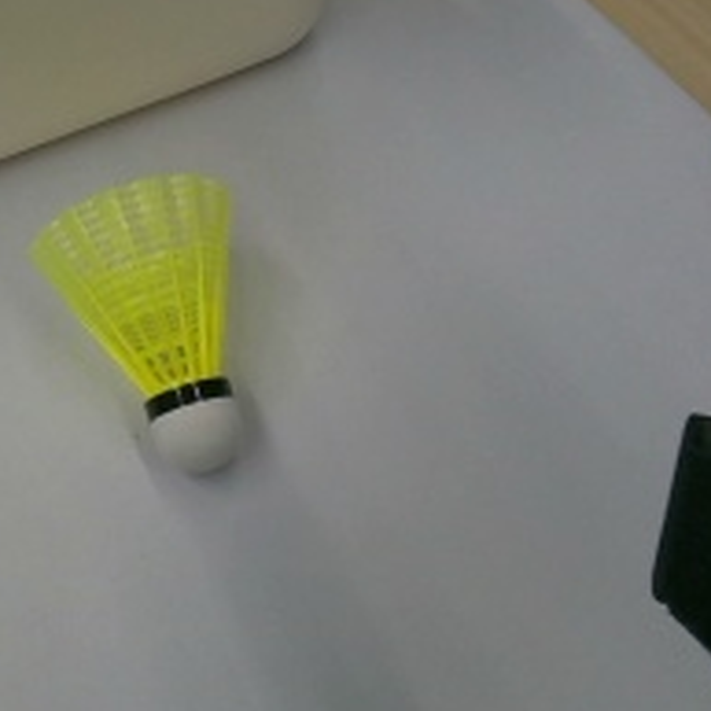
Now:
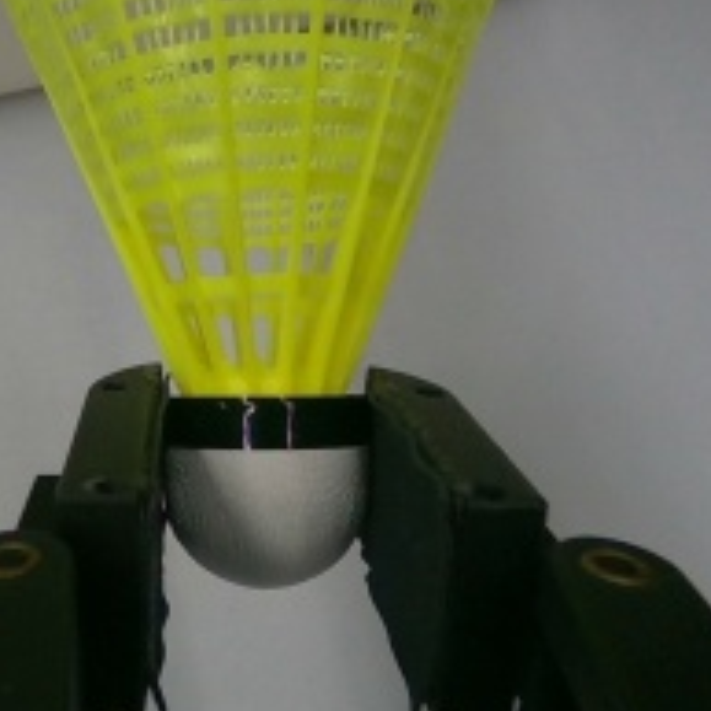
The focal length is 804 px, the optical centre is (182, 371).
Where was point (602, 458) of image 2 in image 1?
[410, 387]
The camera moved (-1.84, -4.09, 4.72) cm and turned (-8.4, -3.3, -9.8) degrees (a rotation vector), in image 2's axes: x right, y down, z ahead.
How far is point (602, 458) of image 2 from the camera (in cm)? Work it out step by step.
Same point in image 1: (410, 387)
Lens distortion: small
Without the rotation = (410, 387) rotated by (8.4, 3.3, 9.8) degrees = (466, 312)
Disparity in y = 312 − 458 = -146 px
Pixels from centre = 312 − 371 = -59 px
Depth = (focal length × move down − pixels from centre × move ahead) / disparity = (804 × (-4.09) − (-59) × 4.72) / (-146) = (-3288.36 − (-278.48)) / (-146) = -3009.88 / (-146) = 20.6 cm
